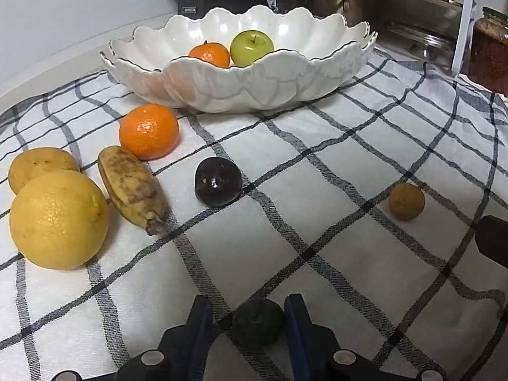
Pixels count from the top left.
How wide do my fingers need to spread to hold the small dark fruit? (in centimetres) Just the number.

2.4

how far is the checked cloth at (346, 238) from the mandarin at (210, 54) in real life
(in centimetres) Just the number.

24.3

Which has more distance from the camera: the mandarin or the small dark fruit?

mandarin

